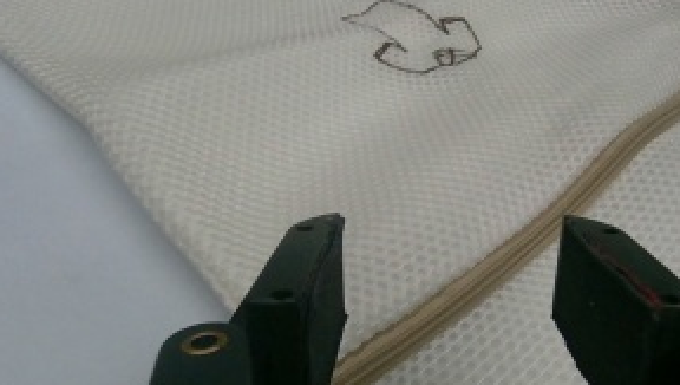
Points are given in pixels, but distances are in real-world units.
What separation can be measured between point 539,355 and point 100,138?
6.77 inches

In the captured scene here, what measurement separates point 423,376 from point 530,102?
143 mm

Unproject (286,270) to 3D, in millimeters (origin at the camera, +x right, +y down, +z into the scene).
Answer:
(-8, 12, 81)

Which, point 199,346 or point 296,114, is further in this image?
point 296,114

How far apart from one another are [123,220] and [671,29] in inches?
11.15

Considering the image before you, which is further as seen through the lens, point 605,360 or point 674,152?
point 674,152

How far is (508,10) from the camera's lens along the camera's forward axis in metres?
0.284

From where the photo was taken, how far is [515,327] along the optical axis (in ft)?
0.501

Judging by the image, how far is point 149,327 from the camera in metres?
0.158

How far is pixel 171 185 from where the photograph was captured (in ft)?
0.624

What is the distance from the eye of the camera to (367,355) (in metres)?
0.138

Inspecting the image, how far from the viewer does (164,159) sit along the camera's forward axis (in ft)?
0.648

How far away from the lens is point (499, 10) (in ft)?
0.933

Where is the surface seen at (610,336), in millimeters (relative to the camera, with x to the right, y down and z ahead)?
(43, 23, 75)

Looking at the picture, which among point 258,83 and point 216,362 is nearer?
point 216,362

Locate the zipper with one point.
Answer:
(515, 256)

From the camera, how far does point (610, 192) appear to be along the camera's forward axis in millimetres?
192

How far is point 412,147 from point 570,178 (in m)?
0.064
